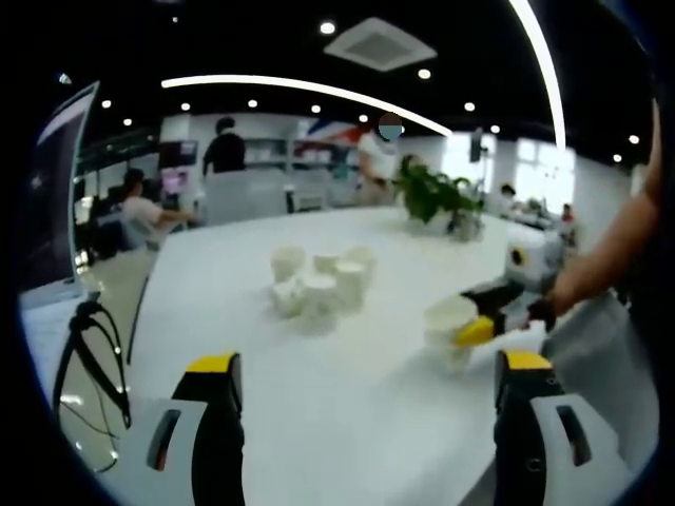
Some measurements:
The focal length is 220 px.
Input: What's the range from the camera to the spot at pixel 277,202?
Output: 45.6 in
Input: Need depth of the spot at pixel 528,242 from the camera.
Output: 8.9 in
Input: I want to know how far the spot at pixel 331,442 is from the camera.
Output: 6.8 in
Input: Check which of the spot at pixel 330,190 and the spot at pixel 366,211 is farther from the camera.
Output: the spot at pixel 330,190
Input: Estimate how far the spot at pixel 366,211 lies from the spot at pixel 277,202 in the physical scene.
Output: 21.4 in
